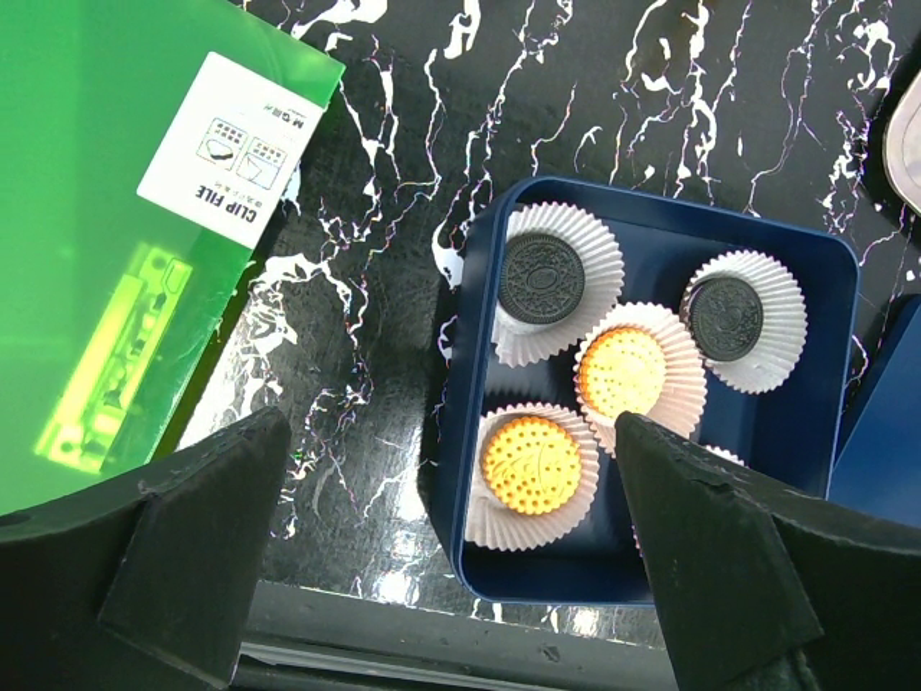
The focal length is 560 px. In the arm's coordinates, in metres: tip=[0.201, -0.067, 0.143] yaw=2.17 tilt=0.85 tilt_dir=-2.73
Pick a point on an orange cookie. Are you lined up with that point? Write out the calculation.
Orange cookie: at (533, 461)
Spot straight below the gripper: (399, 380)
Gap right in the picture ≈ 0.065 m
Gap up in the picture ≈ -0.040 m
Picture right, in the arm's axes = (cos(yaw), sin(yaw)) = (cos(2.17), sin(2.17)) = (-0.564, 0.826)
Picture up, in the arm's axes = (-sin(yaw), cos(yaw)) = (-0.826, -0.564)
Move = gap right · picture right + gap up · picture up = 0.065 · (-0.564, 0.826) + (-0.040) · (-0.826, -0.564) = (-0.004, 0.076) m
Goal = tip + move = (0.201, -0.067) + (-0.004, 0.076) = (0.197, 0.009) m
Length of the move = √((-0.004)² + 0.076²) = 0.076 m
Lined up (within 0.02 m)? 0.076 ≥ 0.02, so no
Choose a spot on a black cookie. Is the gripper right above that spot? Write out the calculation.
Black cookie: at (541, 281)
Spot straight below the gripper: (399, 380)
Gap right in the picture ≈ 0.068 m
Gap up in the picture ≈ 0.050 m
Picture right, in the arm's axes = (cos(yaw), sin(yaw)) = (cos(2.17), sin(2.17)) = (-0.564, 0.826)
Picture up, in the arm's axes = (-sin(yaw), cos(yaw)) = (-0.826, -0.564)
Move = gap right · picture right + gap up · picture up = 0.068 · (-0.564, 0.826) + 0.050 · (-0.826, -0.564) = (-0.080, 0.028) m
Goal = tip + move = (0.201, -0.067) + (-0.080, 0.028) = (0.121, -0.039) m
Length of the move = √((-0.080)² + 0.028²) = 0.085 m
Lined up (within 0.02 m)? 0.085 ≥ 0.02, so no
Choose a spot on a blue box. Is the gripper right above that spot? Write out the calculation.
Blue box: at (782, 431)
Spot straight below the gripper: (399, 380)
Gap right in the picture ≈ 0.206 m
Gap up in the picture ≈ -0.027 m
Picture right, in the arm's axes = (cos(yaw), sin(yaw)) = (cos(2.17), sin(2.17)) = (-0.564, 0.826)
Picture up, in the arm's axes = (-sin(yaw), cos(yaw)) = (-0.826, -0.564)
Move = gap right · picture right + gap up · picture up = 0.206 · (-0.564, 0.826) + (-0.027) · (-0.826, -0.564) = (-0.094, 0.185) m
Goal = tip + move = (0.201, -0.067) + (-0.094, 0.185) = (0.107, 0.118) m
Length of the move = √((-0.094)² + 0.185²) = 0.208 m
Lined up (within 0.02 m)? 0.208 ≥ 0.02, so no
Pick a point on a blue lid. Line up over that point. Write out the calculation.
Blue lid: at (878, 471)
Spot straight below the gripper: (399, 380)
Gap right in the picture ≈ 0.300 m
Gap up in the picture ≈ -0.059 m
Picture right, in the arm's axes = (cos(yaw), sin(yaw)) = (cos(2.17), sin(2.17)) = (-0.564, 0.826)
Picture up, in the arm's axes = (-sin(yaw), cos(yaw)) = (-0.826, -0.564)
Move = gap right · picture right + gap up · picture up = 0.300 · (-0.564, 0.826) + (-0.059) · (-0.826, -0.564) = (-0.120, 0.281) m
Goal = tip + move = (0.201, -0.067) + (-0.120, 0.281) = (0.081, 0.214) m
Length of the move = √((-0.120)² + 0.281²) = 0.306 m
Lined up before moving (within 0.02 m)? 0.306 ≥ 0.02, so no
